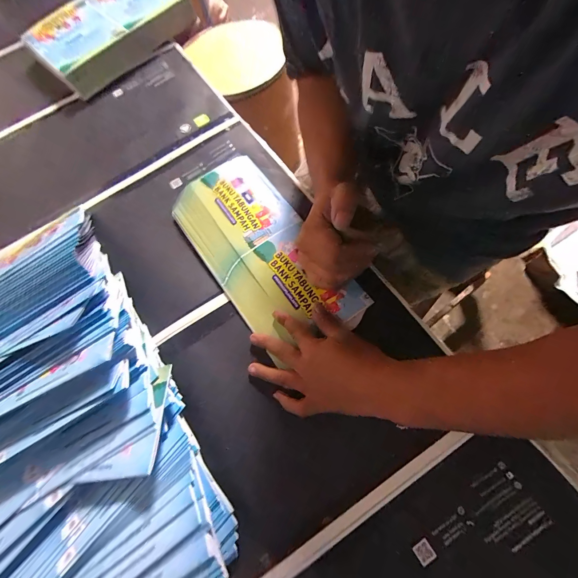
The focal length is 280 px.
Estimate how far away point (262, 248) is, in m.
0.39
